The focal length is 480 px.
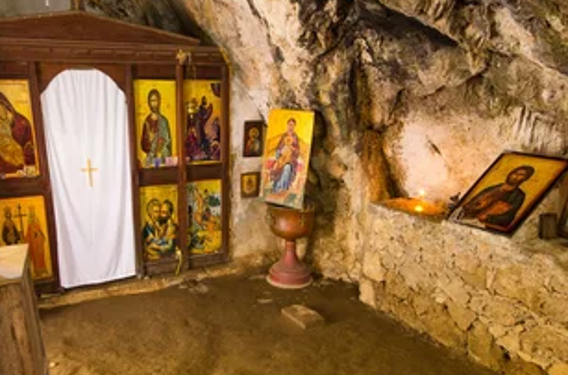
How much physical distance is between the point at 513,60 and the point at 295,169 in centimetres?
263

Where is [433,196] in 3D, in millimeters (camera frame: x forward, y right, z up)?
(5905, 1781, -137)

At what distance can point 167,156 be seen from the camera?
6.14m

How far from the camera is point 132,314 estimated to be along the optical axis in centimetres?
541

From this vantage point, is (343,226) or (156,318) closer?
(156,318)

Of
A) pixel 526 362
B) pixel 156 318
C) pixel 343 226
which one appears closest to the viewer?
pixel 526 362

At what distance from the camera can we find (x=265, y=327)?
5.17 metres

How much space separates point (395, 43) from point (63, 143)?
12.8 feet

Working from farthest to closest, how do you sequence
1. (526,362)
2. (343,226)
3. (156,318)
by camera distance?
(343,226), (156,318), (526,362)

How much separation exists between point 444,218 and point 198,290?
10.4 feet

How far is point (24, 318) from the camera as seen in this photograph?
2270mm

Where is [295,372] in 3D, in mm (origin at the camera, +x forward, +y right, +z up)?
(4337, 88, -1738)

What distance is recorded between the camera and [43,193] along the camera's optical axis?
550 centimetres

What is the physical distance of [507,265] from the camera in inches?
167

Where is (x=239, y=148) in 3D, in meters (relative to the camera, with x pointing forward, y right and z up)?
(6.66, -0.65, 0.52)

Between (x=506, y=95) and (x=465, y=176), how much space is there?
1.01 metres

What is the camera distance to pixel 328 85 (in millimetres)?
5669

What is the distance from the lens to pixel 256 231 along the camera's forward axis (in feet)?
22.8

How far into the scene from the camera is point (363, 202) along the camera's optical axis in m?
6.22

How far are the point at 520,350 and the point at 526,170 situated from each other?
1663 millimetres

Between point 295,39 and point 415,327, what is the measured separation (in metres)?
3.36

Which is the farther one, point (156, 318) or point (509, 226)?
point (156, 318)

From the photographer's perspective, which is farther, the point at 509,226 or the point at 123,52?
the point at 123,52
